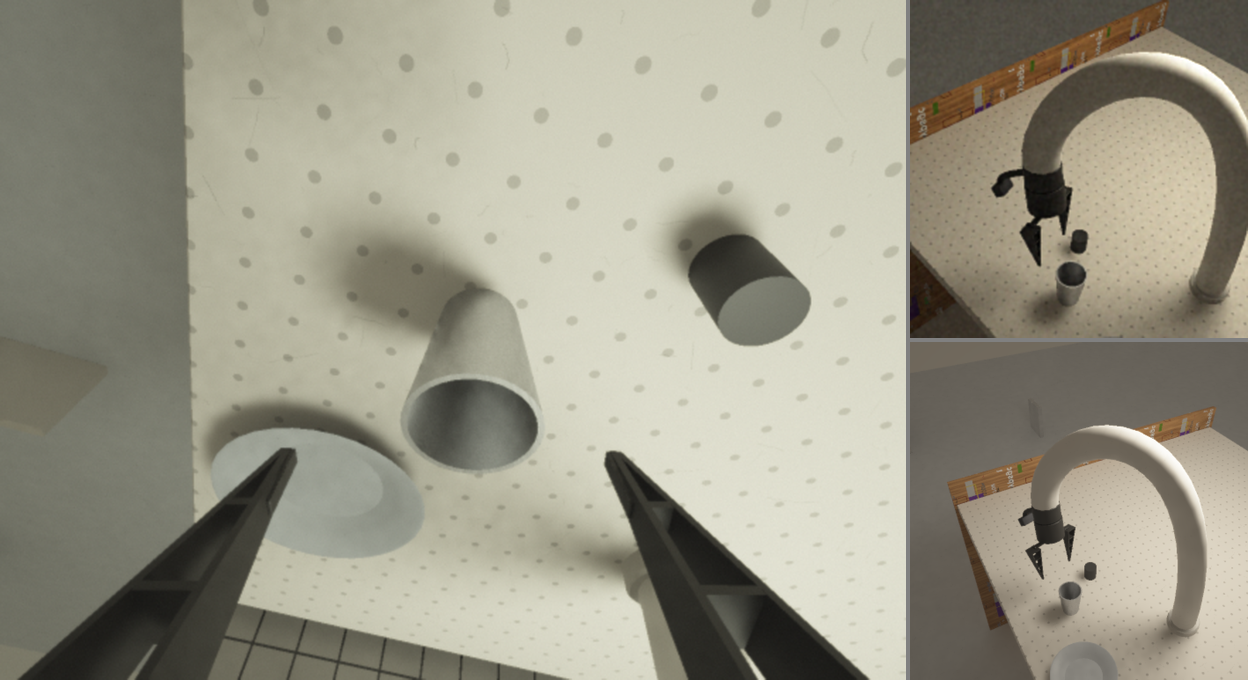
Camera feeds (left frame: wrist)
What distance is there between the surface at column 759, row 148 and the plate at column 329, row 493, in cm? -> 37.5
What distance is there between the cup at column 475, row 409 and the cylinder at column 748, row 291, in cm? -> 14.3
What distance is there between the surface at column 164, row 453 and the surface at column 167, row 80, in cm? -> 141.1
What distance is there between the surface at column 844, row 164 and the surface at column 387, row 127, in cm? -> 21.1
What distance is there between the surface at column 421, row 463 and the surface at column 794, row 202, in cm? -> 28.7
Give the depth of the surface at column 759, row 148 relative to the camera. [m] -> 0.213
